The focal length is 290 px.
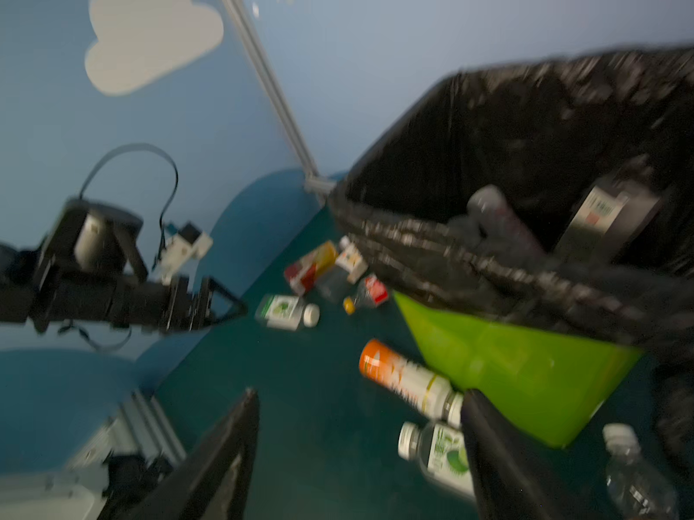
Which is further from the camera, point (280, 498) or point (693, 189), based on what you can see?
point (280, 498)

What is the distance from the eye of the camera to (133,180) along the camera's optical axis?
25.74 inches

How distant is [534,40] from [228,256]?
81.2cm

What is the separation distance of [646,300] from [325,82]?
2.262ft

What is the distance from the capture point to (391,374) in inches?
19.96

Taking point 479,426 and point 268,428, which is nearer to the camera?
point 479,426

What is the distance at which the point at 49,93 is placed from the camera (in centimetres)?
53.1

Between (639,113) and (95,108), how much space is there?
2.856 feet

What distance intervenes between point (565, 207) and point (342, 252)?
0.483 meters

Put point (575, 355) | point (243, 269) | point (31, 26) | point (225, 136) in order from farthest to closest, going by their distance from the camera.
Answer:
point (243, 269) > point (225, 136) > point (31, 26) > point (575, 355)

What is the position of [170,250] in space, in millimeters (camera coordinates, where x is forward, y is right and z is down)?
(424, -251, -14)

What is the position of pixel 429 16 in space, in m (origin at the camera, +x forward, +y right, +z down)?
(0.442, 0.132, -0.367)

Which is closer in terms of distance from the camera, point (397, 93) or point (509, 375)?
point (509, 375)

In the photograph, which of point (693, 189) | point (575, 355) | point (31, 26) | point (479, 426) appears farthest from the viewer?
point (31, 26)

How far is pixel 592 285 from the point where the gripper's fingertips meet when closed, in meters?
0.163

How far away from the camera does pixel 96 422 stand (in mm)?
740

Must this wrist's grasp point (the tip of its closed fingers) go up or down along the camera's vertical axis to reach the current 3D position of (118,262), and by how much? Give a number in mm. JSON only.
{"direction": "up", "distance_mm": 43}

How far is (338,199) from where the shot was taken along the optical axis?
0.308 m

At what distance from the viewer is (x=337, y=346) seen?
64.8cm

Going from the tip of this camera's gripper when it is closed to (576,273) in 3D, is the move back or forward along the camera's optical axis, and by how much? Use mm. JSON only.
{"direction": "forward", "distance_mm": 75}

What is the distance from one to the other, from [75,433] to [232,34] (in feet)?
3.129

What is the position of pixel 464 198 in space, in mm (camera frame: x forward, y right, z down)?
(469, 193, -96)

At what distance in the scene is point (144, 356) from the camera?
0.763 m

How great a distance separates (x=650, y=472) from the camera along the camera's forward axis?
1.105ft

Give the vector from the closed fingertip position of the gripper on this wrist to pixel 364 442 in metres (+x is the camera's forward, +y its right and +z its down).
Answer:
(0.413, 0.028, 0.242)

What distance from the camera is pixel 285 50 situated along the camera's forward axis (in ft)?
2.221

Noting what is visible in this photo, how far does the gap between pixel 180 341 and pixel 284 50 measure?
29.21 inches
